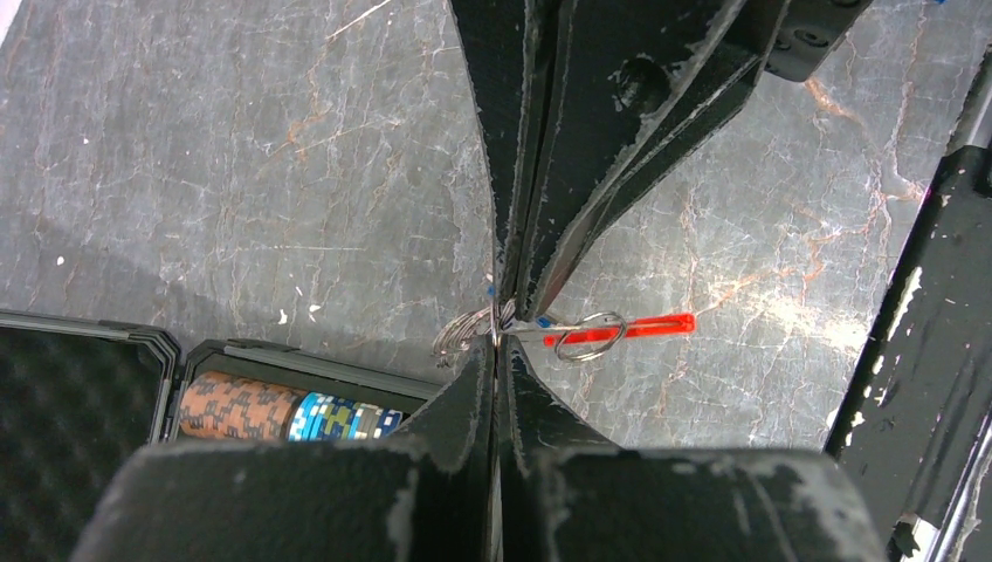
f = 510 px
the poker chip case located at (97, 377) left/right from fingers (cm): left by 24.5
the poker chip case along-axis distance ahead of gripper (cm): 7.1
